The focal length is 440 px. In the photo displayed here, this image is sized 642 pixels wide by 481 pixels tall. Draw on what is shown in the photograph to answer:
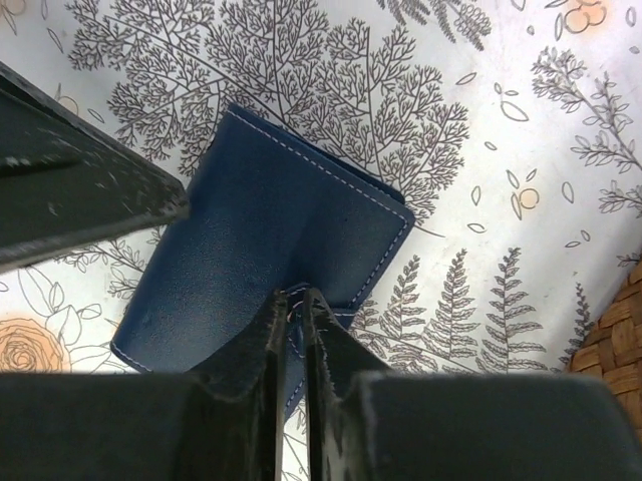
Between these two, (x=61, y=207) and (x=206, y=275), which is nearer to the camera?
(x=61, y=207)

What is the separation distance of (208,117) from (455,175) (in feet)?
0.311

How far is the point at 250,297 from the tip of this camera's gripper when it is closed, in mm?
16

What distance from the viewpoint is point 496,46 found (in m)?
0.156

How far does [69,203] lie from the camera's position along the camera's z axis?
105 mm

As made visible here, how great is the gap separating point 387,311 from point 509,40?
0.352 feet

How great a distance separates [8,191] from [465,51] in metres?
0.148

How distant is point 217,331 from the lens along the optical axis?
0.153m

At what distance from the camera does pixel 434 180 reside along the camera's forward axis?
164 millimetres

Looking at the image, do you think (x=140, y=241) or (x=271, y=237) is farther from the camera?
(x=140, y=241)

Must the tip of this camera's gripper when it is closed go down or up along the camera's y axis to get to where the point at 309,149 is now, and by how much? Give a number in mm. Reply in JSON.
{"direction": "up", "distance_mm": 50}

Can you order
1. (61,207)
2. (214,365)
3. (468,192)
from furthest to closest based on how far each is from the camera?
(468,192) > (61,207) > (214,365)

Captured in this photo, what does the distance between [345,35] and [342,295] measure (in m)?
0.092

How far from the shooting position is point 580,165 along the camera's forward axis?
0.532ft

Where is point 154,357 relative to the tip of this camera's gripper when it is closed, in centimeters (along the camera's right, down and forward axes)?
(-5.3, 2.3, 0.7)

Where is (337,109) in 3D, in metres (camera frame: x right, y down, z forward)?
(0.006, -0.048, 0.160)

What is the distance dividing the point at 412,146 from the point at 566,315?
8.9 centimetres

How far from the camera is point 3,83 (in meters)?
0.101

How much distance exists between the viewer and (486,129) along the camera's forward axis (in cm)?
16.0

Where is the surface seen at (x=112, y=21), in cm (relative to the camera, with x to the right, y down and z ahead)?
(-7.7, -8.1, 15.5)

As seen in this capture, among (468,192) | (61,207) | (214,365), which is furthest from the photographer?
(468,192)

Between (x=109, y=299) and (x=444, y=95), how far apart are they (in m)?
0.153

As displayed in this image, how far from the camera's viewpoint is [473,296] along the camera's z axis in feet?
0.561

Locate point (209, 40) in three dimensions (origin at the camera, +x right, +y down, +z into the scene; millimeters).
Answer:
(-41, -73, 156)

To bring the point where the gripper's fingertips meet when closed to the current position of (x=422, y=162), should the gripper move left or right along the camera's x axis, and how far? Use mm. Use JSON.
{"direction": "right", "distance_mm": 46}

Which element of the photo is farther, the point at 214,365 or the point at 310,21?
the point at 310,21

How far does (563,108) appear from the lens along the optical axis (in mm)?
159
